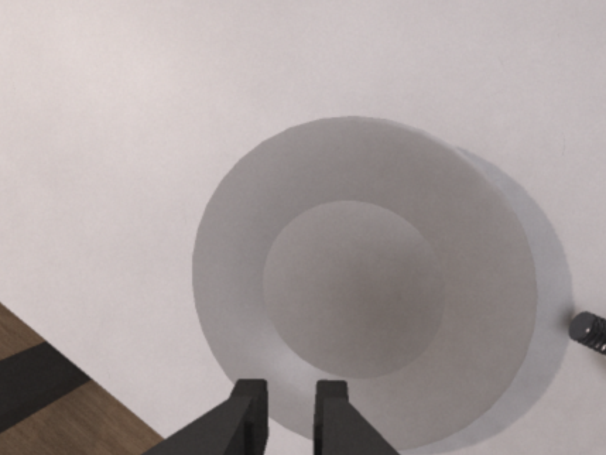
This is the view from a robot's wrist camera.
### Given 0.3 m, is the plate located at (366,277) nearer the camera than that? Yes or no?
Yes.

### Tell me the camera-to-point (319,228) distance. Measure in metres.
0.209 m.

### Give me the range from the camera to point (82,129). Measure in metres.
0.266 m.

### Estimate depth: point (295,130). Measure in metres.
0.192 m.

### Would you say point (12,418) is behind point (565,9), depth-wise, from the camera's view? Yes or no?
Yes.

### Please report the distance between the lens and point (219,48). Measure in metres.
0.222 m.

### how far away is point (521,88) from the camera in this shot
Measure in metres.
0.168 m.

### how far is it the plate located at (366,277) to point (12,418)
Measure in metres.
1.473 m.

